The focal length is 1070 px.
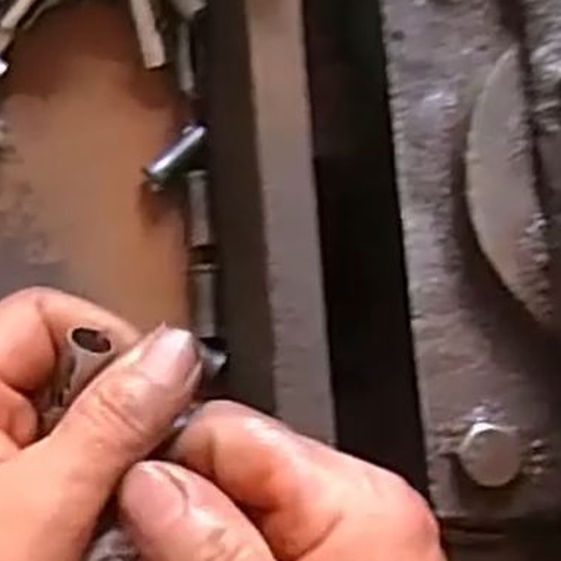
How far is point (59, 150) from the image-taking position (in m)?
0.359

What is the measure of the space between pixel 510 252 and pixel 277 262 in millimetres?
76

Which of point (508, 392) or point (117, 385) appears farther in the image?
point (508, 392)

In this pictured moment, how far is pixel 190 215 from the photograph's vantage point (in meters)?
0.366

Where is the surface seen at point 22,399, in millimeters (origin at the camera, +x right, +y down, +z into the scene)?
(-63, 29, 255)

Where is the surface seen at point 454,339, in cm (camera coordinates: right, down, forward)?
(5.5, 1.9, 34.9)

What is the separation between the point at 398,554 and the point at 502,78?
174mm

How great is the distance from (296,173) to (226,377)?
0.247ft

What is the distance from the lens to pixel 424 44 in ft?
1.191

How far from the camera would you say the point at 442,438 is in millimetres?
342

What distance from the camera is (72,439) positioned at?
0.234 metres

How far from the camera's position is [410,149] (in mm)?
354

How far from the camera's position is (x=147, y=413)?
0.243 m

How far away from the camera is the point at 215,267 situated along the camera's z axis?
0.363 metres

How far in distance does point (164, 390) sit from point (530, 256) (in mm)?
144

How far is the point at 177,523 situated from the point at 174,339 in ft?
0.149

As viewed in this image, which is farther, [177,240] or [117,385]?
[177,240]

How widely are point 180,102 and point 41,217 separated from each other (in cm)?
6.3

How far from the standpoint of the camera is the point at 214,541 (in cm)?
23.2

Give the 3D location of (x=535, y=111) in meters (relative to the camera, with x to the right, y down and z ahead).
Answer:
(0.078, -0.053, 0.346)
